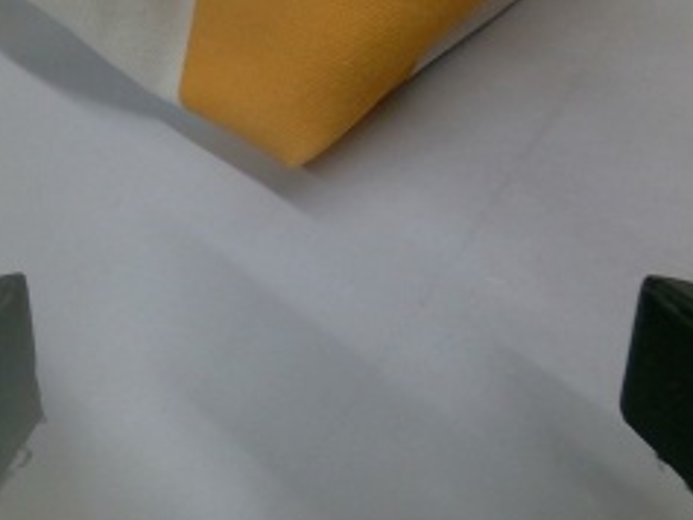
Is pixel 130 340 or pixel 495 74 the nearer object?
pixel 130 340

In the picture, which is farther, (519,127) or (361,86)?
(519,127)

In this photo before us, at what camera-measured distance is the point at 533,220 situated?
13.9 centimetres

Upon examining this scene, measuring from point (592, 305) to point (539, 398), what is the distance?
0.073ft

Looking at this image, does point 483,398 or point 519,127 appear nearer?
point 483,398

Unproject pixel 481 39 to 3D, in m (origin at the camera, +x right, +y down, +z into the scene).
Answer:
(0.032, -0.053, 0.157)

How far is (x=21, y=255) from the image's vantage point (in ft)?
0.444

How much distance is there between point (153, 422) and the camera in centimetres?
12.2

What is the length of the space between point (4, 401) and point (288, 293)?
0.065 meters

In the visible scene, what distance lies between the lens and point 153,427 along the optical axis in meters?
0.122

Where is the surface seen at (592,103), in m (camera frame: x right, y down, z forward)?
(0.055, -0.035, 0.150)

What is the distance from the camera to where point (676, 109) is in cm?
14.9

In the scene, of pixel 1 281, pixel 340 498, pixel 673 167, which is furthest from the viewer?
pixel 673 167

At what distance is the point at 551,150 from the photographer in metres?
0.145

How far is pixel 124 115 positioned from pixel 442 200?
3.08 inches

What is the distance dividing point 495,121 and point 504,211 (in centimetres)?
2.3

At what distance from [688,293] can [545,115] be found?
0.070 meters

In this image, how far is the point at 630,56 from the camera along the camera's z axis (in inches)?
6.10

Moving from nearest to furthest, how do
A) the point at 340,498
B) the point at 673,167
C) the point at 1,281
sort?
the point at 1,281, the point at 340,498, the point at 673,167

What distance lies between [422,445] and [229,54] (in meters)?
0.086

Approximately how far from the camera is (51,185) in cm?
14.2

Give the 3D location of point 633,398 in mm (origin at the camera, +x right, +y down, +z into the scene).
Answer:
(40, 20, 95)

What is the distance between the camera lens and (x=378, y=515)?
4.60 inches
